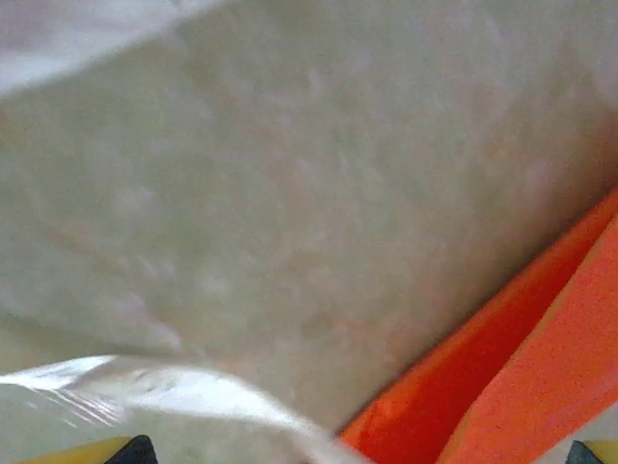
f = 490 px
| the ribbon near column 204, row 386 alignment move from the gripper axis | left by 0.08 m, down by 0.09 m |
